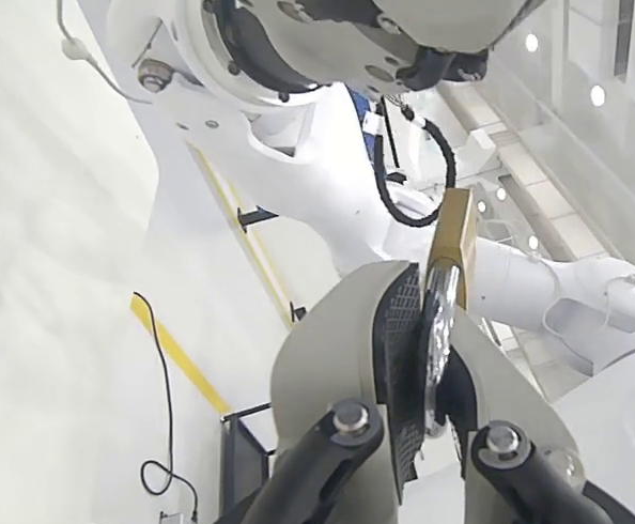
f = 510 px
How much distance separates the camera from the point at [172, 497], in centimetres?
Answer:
The point at [172, 497] sits about 190.2 cm away.
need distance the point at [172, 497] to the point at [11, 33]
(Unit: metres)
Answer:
Around 1.799 m, point to point.
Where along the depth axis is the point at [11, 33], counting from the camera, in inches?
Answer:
Estimated at 17.6 in.
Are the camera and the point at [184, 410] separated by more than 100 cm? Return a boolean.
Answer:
true
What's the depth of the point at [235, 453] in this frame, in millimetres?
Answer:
2425 mm or so.
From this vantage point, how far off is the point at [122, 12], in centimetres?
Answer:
It's about 31.0 cm away.
